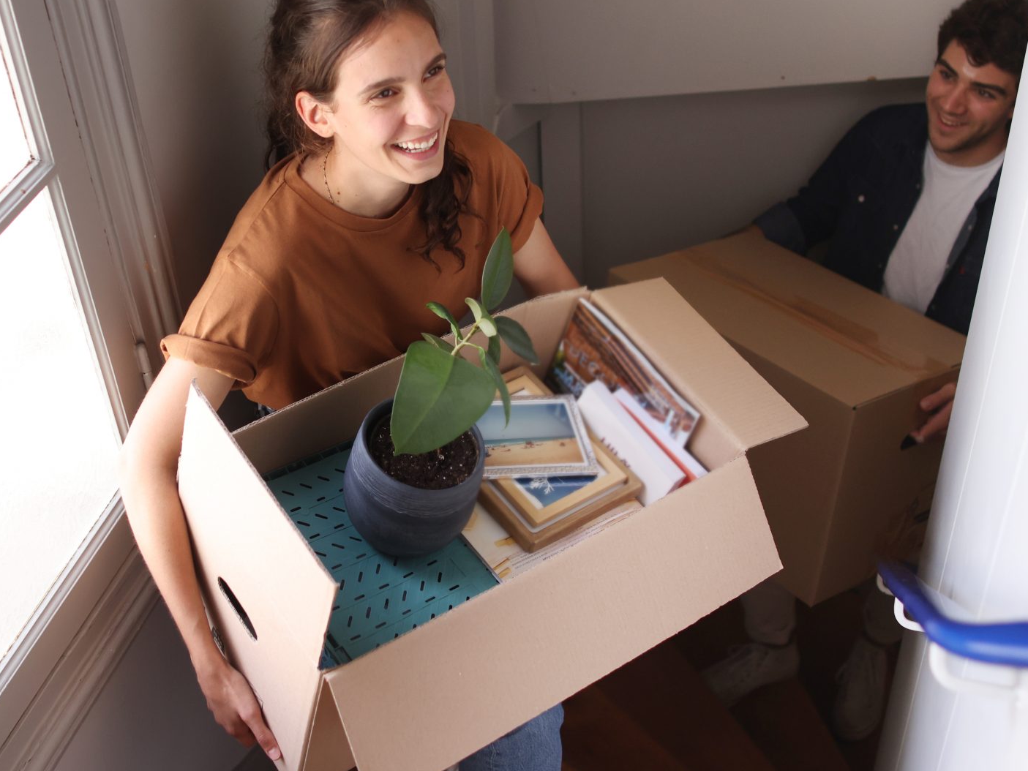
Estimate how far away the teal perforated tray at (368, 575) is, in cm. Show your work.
Opposite edges: (320, 457), (411, 630)
True size: about 22.1 cm
Apparent size = sqrt((411 - 320)^2 + (630 - 457)^2) = 195 px
Focal length: about 1030 px
Depth = focal length * true size / apparent size = 1030 * 22.1 / 195 = 116.7 cm
